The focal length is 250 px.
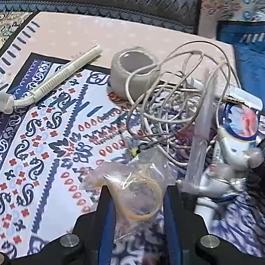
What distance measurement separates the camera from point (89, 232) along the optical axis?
0.085 metres

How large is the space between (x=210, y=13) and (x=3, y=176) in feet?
1.035

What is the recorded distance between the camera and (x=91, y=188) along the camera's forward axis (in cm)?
14.4

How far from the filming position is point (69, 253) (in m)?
0.073

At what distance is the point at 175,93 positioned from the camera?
0.639 feet

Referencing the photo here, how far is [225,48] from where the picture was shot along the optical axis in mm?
250

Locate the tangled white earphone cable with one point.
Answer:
[173,97]

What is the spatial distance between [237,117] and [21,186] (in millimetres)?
143

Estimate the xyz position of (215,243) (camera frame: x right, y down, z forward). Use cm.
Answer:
(2.7, 3.7, 7.5)

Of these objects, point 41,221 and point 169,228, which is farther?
point 41,221

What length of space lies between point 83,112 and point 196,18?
0.763 feet

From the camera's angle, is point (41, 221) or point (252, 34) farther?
point (252, 34)

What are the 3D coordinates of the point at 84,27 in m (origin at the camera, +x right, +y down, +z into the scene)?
(-0.048, -0.105, 0.233)

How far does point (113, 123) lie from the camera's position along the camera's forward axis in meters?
0.176

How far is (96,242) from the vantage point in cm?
8.0

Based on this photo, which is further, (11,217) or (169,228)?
(11,217)

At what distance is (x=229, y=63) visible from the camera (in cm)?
23.6

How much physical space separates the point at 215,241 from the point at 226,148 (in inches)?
2.94
